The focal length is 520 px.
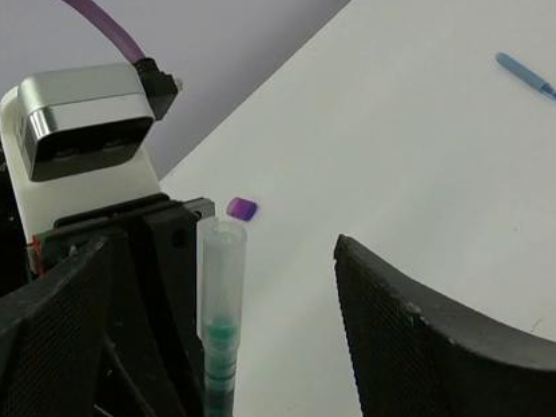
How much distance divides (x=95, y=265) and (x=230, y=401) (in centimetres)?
6.6

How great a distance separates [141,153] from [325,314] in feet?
1.090

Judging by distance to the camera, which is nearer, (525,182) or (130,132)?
(130,132)

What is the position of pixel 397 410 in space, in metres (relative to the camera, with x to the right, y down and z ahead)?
(0.022, 0.038, 0.101)

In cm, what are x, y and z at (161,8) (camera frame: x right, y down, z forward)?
(-16.9, -28.9, 72.6)

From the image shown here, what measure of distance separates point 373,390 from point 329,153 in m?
0.532

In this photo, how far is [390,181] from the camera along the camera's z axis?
565 mm

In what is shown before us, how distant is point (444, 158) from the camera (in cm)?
55.2

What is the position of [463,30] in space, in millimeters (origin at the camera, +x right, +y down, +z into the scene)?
(231, -224, 664)

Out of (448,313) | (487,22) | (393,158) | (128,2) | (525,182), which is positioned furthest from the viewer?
(128,2)

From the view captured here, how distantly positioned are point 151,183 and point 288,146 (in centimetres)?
47.8

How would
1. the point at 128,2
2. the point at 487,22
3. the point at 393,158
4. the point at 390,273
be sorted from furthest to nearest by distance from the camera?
the point at 128,2
the point at 487,22
the point at 393,158
the point at 390,273

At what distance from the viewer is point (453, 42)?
25.87 inches

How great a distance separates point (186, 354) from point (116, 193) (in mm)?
68

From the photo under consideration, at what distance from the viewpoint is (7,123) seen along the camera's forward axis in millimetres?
177

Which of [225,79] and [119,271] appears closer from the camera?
[119,271]

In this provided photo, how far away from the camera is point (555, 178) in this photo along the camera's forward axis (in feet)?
1.577

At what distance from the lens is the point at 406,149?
58.3cm

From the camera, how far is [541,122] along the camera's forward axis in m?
0.524

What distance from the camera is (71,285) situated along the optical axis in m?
0.108

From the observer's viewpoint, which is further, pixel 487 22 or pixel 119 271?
pixel 487 22

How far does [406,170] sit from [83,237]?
17.10 inches

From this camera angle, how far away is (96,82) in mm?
168
